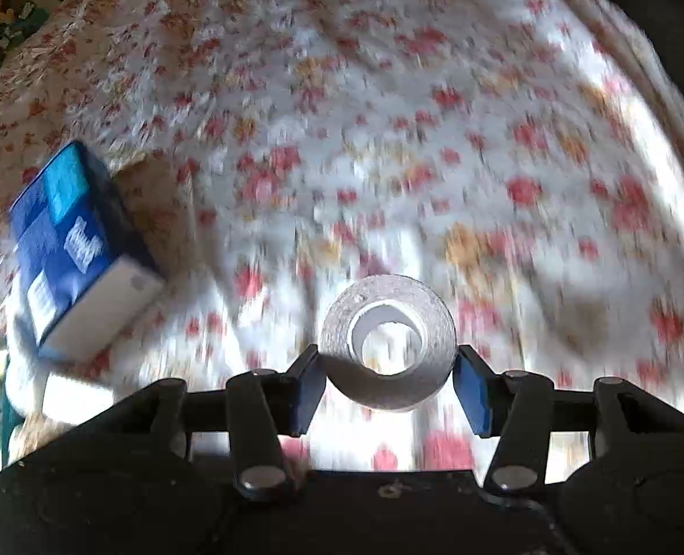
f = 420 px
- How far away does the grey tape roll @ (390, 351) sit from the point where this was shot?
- About 0.224m from the camera.
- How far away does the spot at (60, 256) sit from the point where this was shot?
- About 0.254m from the camera.
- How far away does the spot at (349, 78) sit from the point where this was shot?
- About 0.344m from the camera.
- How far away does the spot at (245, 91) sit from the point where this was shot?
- About 0.369m from the camera.
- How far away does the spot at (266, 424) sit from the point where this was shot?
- About 0.075m from the camera.
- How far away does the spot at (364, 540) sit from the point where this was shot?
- About 0.050m from the camera.
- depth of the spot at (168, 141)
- It's roughly 0.360m from the lens.
